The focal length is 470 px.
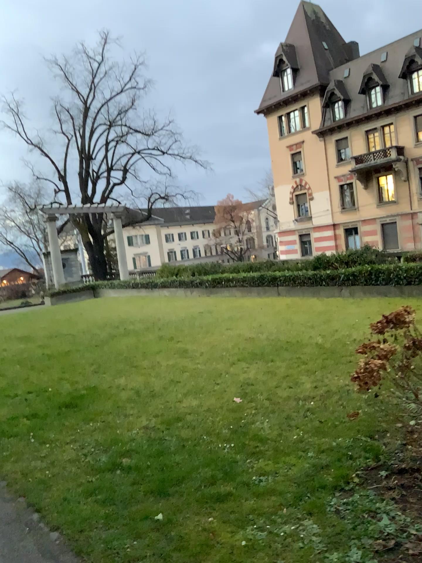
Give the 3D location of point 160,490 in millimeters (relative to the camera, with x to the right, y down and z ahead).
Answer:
(-324, 1407, 3066)

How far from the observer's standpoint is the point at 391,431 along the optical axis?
2910 mm

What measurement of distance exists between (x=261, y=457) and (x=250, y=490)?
45cm

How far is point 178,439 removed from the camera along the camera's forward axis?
3852 mm

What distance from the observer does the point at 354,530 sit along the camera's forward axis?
239 cm

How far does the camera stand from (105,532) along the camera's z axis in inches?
104

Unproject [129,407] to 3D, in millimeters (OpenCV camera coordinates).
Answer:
(-830, 1358, 4840)

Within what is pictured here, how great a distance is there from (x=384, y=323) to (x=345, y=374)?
200 centimetres

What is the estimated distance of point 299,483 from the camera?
2.89 meters

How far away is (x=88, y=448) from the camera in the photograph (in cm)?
389

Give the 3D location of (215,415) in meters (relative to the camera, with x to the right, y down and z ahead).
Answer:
(0.05, 1.29, 4.30)

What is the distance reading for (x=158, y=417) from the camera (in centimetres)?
443

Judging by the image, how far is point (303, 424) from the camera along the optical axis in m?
3.79

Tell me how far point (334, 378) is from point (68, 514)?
291 cm

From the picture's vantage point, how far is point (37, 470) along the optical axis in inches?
142
